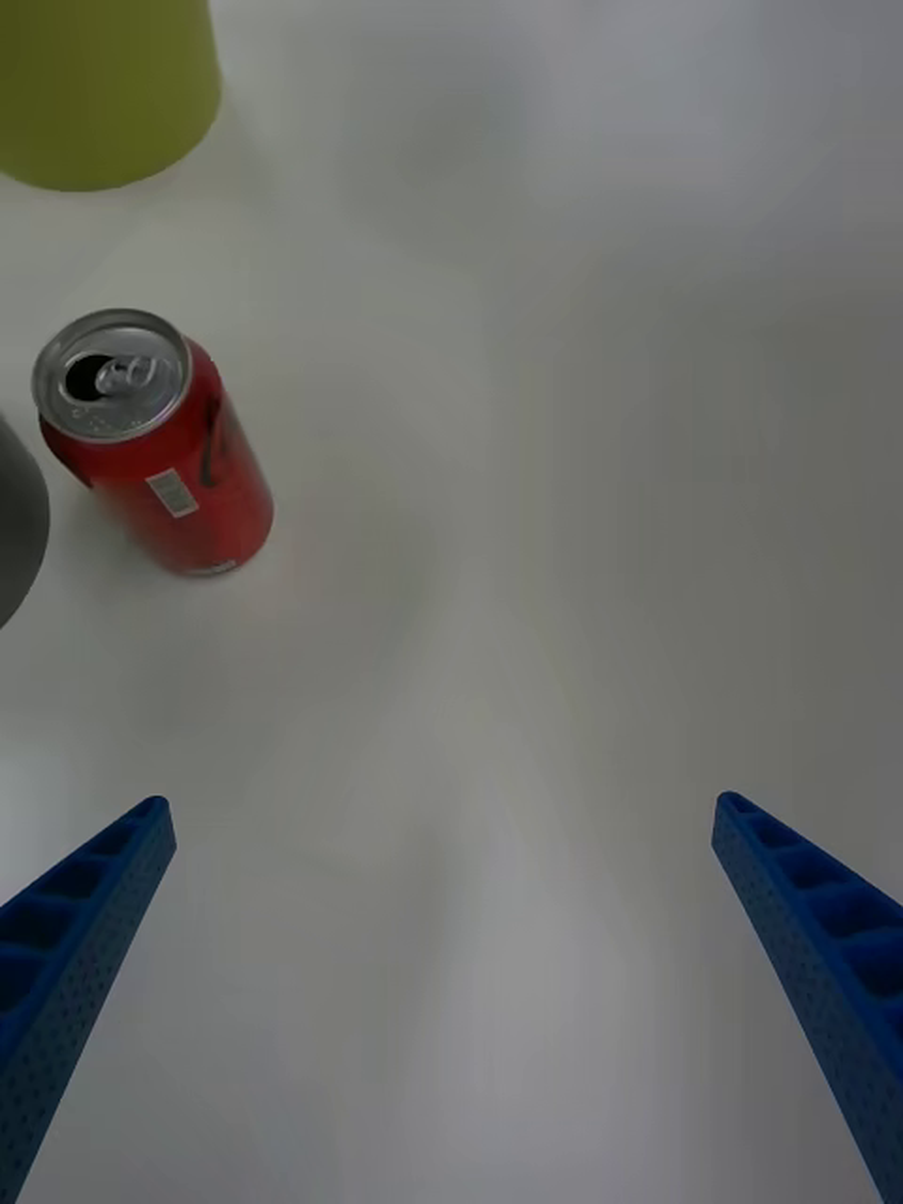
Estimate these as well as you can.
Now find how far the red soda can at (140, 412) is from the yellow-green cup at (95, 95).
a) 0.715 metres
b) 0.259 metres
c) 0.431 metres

b) 0.259 metres

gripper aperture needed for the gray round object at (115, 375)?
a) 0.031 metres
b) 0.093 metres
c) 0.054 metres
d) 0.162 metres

c) 0.054 metres

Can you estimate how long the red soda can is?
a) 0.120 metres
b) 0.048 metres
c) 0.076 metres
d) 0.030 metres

a) 0.120 metres

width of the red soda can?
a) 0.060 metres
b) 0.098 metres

a) 0.060 metres

